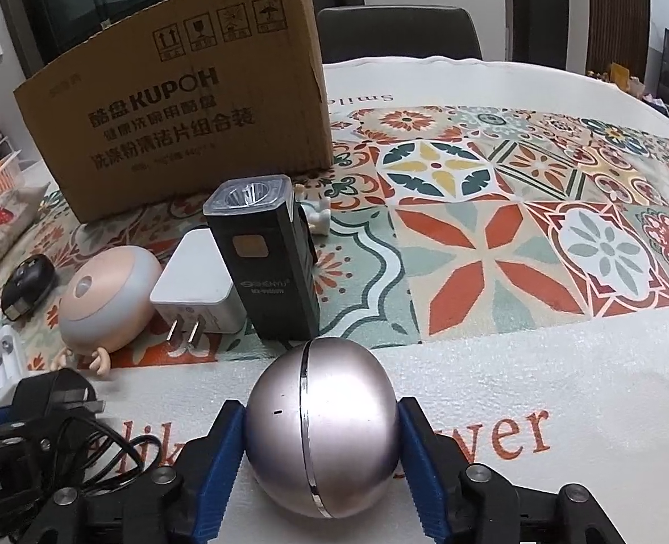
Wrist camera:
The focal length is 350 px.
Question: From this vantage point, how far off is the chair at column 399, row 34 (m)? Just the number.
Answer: 0.647

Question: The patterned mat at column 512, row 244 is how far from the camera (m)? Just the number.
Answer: 0.178

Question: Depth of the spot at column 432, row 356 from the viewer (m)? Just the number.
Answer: 0.137

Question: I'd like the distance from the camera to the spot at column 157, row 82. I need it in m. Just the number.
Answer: 0.187

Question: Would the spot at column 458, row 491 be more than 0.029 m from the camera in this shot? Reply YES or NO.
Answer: YES.

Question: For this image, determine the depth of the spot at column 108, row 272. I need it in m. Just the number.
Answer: 0.153

